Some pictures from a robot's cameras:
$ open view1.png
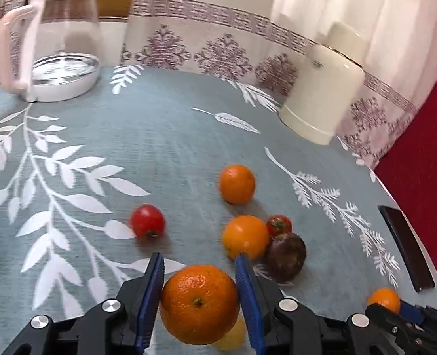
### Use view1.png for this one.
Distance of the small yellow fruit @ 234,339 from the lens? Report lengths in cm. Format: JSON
{"value_cm": 13.4}

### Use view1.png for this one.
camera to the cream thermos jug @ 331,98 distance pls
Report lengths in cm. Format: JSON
{"value_cm": 40.8}

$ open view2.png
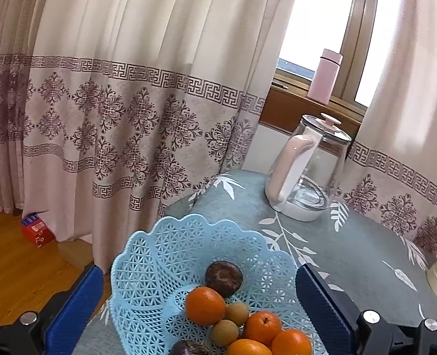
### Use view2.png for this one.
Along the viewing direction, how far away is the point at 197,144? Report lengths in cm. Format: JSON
{"value_cm": 67.2}

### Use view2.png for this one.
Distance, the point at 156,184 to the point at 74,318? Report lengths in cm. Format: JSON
{"value_cm": 72.8}

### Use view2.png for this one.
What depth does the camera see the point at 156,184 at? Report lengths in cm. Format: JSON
{"value_cm": 78.0}

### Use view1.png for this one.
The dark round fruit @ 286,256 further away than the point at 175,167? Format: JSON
{"value": false}

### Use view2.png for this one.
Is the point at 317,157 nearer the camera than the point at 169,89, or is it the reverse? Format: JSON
{"value": "point at 317,157"}

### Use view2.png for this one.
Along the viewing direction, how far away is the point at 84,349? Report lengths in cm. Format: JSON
{"value_cm": 14.9}

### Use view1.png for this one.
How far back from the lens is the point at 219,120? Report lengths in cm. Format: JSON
{"value_cm": 37.9}

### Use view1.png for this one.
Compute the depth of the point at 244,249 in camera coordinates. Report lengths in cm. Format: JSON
{"value_cm": 18.8}

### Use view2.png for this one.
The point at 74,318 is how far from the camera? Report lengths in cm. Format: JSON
{"value_cm": 6.8}

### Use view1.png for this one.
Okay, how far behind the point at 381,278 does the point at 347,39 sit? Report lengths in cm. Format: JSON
{"value_cm": 11.6}

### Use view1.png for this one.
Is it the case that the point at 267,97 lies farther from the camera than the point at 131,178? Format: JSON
{"value": true}

